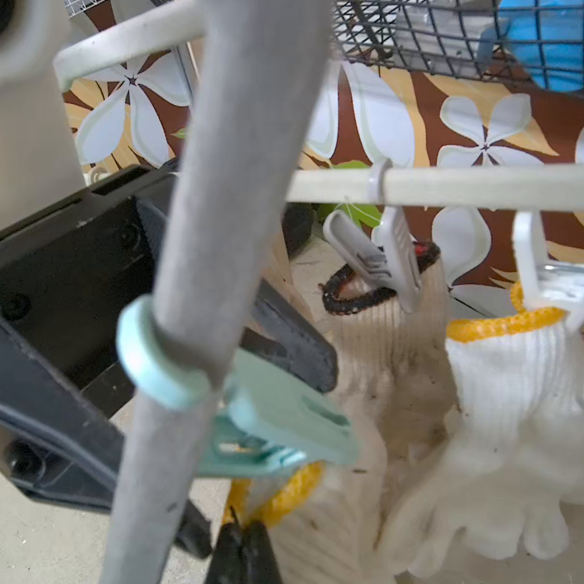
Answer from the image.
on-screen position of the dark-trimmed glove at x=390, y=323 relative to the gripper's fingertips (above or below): Above
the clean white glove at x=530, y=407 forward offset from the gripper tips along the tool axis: 56 mm
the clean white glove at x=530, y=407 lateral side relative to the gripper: Right
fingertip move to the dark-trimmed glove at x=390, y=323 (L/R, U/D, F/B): Right 65 mm, up 11 mm and forward 91 mm
